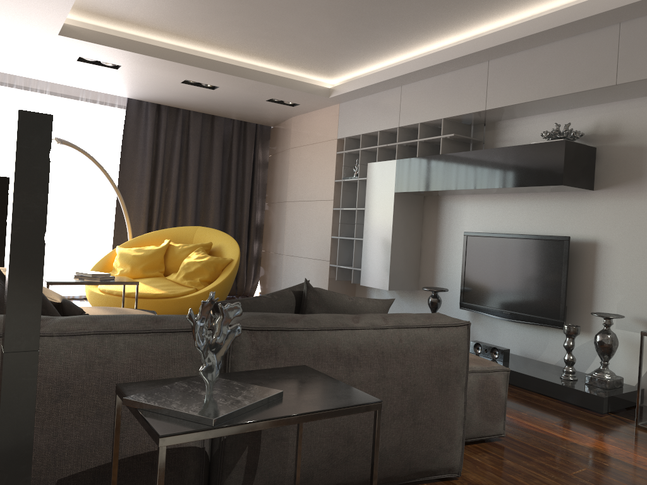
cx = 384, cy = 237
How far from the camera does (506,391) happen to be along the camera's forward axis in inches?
113

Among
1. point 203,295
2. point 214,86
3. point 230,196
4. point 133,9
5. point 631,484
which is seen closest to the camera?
point 631,484

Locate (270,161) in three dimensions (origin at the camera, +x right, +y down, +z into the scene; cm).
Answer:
(-165, -110, 806)

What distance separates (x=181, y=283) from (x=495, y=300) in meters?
2.97

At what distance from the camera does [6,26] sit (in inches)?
174

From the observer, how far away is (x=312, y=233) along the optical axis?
21.9 ft

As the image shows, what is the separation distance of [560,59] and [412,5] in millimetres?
1125

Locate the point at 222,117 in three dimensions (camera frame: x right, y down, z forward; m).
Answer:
(-2.23, -1.64, 7.63)

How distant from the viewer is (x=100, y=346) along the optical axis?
5.73ft

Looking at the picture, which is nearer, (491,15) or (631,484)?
(631,484)

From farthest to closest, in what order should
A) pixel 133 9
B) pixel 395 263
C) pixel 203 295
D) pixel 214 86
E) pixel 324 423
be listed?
pixel 214 86 → pixel 395 263 → pixel 203 295 → pixel 133 9 → pixel 324 423

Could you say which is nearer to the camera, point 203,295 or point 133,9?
point 133,9

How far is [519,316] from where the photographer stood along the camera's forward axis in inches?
174

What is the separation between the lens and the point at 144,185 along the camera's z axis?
6985 mm

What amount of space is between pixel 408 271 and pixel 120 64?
3403mm

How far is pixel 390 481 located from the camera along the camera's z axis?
7.34 ft

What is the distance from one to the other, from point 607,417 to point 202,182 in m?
6.03

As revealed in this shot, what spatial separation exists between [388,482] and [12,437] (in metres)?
1.37

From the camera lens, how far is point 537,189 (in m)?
4.29

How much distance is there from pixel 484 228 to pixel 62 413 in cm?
384

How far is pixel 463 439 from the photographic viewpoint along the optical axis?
2.38m

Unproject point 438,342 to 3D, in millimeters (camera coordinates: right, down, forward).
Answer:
(225, 439, 2309)

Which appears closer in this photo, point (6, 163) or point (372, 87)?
point (372, 87)
